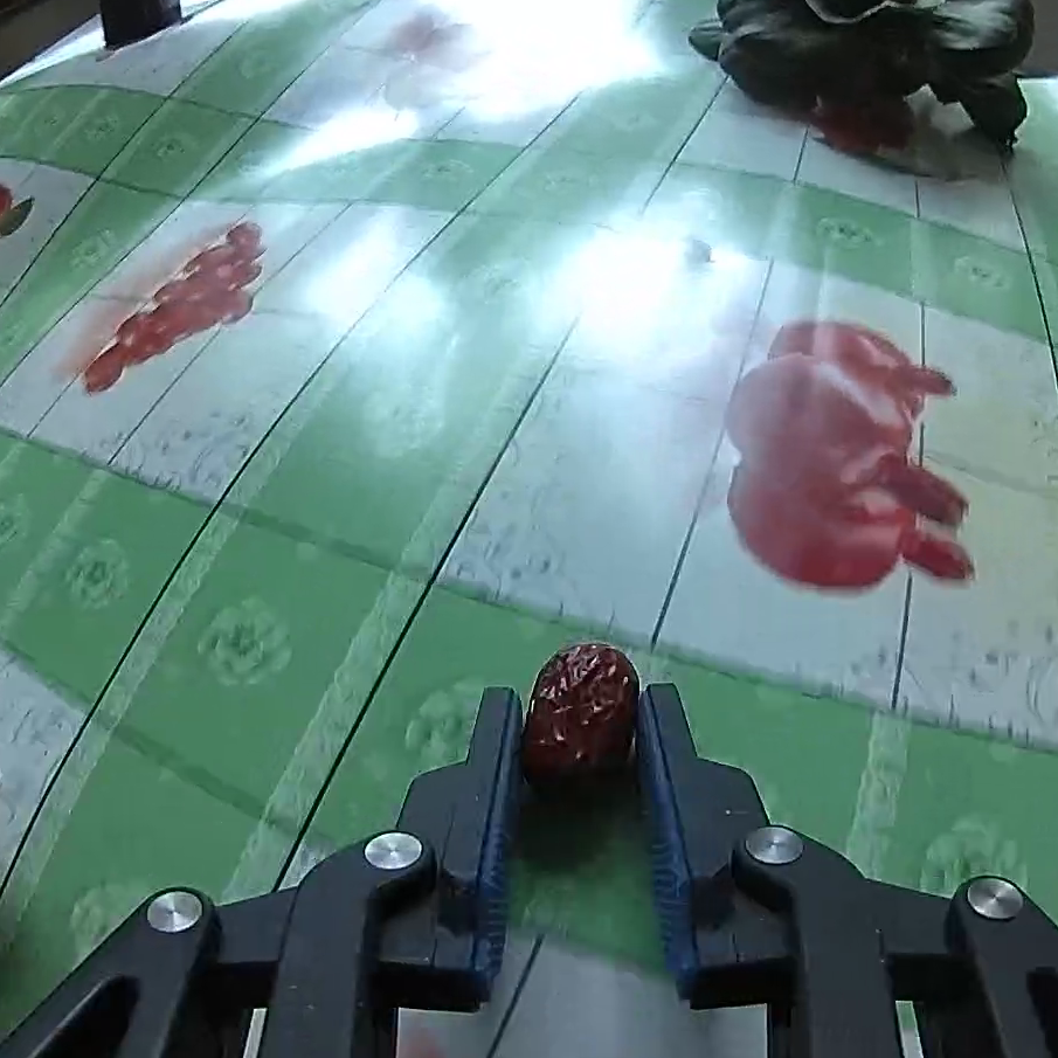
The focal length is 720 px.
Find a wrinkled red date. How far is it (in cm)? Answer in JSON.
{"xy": [580, 714], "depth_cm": 11.9}
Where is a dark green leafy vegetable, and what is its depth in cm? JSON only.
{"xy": [875, 11], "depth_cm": 23.9}
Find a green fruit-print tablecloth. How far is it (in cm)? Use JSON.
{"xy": [279, 448], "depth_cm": 17.5}
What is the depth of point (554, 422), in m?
0.17
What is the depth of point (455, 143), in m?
0.27
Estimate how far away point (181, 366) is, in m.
0.20
